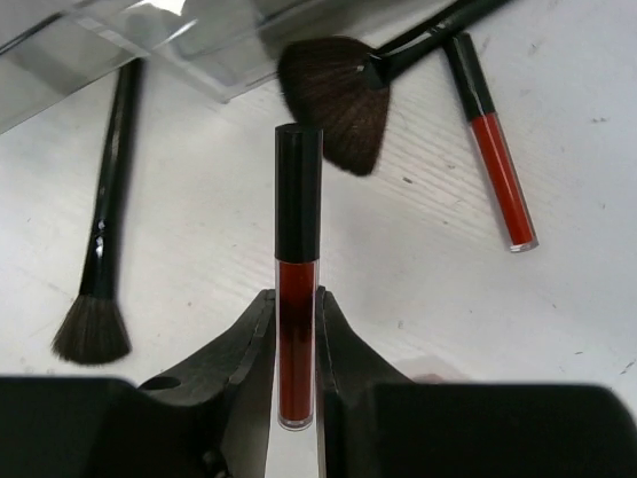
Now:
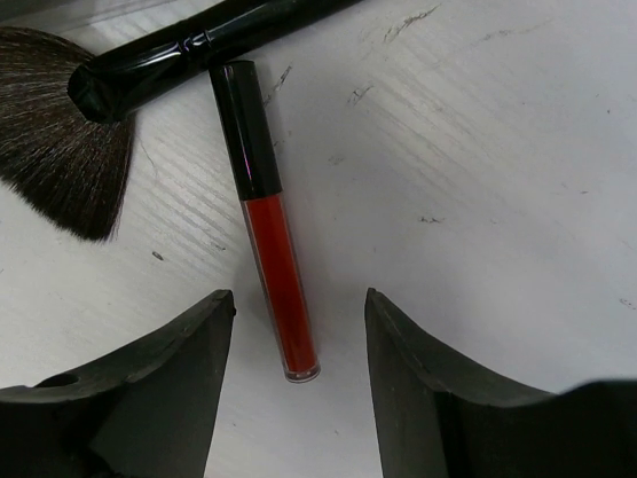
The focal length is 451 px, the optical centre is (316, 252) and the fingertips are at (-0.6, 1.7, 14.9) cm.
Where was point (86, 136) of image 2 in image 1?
[366, 100]
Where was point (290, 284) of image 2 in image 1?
[508, 177]
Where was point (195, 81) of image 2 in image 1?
[427, 57]
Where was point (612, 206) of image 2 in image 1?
out of view
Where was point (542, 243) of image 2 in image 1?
out of view
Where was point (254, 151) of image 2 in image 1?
[477, 87]
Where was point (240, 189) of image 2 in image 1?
[469, 115]
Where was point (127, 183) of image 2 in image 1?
[385, 133]
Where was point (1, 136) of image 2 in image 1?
[320, 105]
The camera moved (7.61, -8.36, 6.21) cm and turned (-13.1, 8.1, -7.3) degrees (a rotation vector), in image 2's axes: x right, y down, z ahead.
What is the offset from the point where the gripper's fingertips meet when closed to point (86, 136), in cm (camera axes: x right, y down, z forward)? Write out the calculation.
Same point in image 1: (366, 100)
Lens distortion: small
Without the rotation = (366, 100) rotated by (13.1, -8.1, 7.3) degrees = (332, -20)
Disparity in x = 332 - 86 = 246 px
Pixels from centre = 332 - 316 = 16 px
Depth = (focal length * move right - pixels from centre * move ahead) / disparity = (451 * 7.61 - 16 * 6.21) / 246 = (3432.11 - 99.36) / 246 = 3332.75 / 246 = 13.5 cm
Right of the camera = (x - centre x) * depth / focal length = (86 - 316) * 13.5 / 451 = -6.9 cm
Down from the camera = (y - centre y) * depth / focal length = (136 - 252) * 13.5 / 451 = -3.5 cm
From the fingertips = (right, down, depth) - fingertips = (-6.9, -3.5, 13.5) - (-0.6, 1.7, 14.9) = (-6.3, -5.2, -1.4) cm
Would closing now pinch that exact spot? no
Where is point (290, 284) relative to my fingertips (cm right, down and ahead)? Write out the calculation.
Same point in image 1: (508, 177)
Lens distortion: small
Without the rotation = (508, 177) rotated by (13.1, -8.1, 7.3) degrees = (460, 94)
Disparity in y = 94 - 284 = -190 px
Pixels from centre = 94 - 252 = -158 px
Depth = (focal length * move down - pixels from centre * move ahead) / disparity = (451 * (-8.36) - (-158) * 6.21) / (-190) = (-3770.36 - (-981.18)) / (-190) = -2789.18 / (-190) = 14.7 cm
Right of the camera = (x - centre x) * depth / focal length = (290 - 316) * 14.7 / 451 = -0.8 cm
Down from the camera = (y - centre y) * depth / focal length = (284 - 252) * 14.7 / 451 = 1.0 cm
From the fingertips = (right, down, depth) - fingertips = (-0.8, 1.0, 14.7) - (-0.6, 1.7, 14.9) = (-0.2, -0.7, -0.2) cm
Would closing now pinch that exact spot? yes
